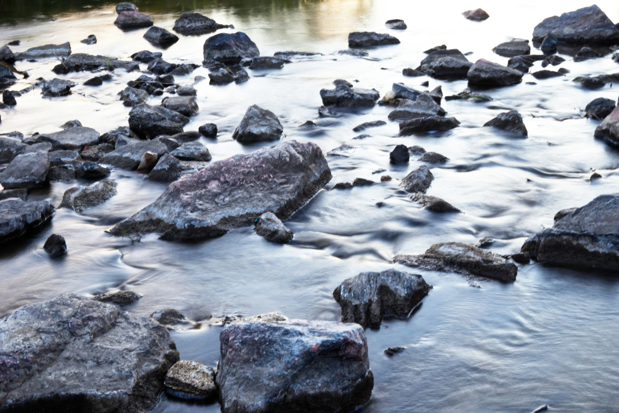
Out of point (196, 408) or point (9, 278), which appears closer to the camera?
point (196, 408)

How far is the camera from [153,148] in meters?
6.45

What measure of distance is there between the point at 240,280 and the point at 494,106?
5673 mm

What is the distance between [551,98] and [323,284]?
20.1 ft

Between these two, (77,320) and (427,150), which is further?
(427,150)

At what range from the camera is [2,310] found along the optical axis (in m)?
3.75

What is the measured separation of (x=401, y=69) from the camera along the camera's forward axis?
10.8 metres

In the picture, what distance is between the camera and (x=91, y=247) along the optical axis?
180 inches

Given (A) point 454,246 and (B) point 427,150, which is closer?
(A) point 454,246

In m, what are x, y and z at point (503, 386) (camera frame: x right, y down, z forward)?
(0.97, 0.90, 2.81)

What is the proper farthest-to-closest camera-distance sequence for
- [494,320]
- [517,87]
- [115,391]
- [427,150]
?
[517,87]
[427,150]
[494,320]
[115,391]

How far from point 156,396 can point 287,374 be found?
28.1 inches

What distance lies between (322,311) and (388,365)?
2.21 feet

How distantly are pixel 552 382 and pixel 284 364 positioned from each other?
1.35m

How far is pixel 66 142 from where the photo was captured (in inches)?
276

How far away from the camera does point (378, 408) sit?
2723 millimetres

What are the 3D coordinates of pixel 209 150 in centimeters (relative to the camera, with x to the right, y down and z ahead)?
(-124, -69, 694)

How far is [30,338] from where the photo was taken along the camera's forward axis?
9.24 ft

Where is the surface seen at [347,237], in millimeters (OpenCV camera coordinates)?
(312, 256, 4570)

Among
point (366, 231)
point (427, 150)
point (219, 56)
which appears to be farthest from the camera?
point (219, 56)

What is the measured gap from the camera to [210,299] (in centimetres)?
374

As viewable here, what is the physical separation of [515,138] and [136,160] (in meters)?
4.45

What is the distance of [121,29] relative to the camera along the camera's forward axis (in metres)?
18.1
